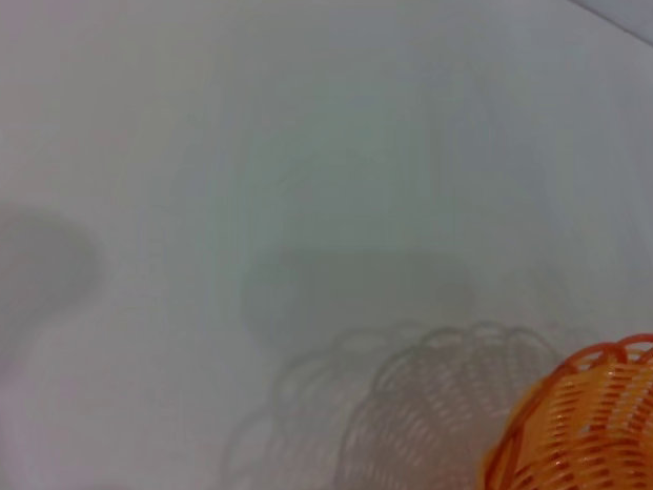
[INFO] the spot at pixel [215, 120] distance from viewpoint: 25.6 cm.
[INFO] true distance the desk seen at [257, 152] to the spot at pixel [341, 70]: 7.8 cm.
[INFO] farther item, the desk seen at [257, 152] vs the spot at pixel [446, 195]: The spot at pixel [446, 195].
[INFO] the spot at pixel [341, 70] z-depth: 31.4 cm.
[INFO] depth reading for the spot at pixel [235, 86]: 26.7 cm.
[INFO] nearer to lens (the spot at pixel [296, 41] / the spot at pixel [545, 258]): The spot at pixel [296, 41].
